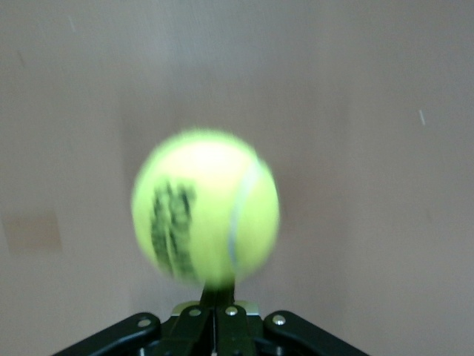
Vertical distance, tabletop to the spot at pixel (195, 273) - 6 centimetres
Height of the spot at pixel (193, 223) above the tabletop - 6 centimetres
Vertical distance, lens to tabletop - 17 centimetres
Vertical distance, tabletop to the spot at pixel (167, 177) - 5 centimetres
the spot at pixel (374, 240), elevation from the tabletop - 0 centimetres
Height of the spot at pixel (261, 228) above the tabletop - 5 centimetres
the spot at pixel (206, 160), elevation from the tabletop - 5 centimetres
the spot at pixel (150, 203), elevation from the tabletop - 5 centimetres
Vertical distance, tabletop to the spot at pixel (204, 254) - 6 centimetres
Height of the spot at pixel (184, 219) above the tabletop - 6 centimetres
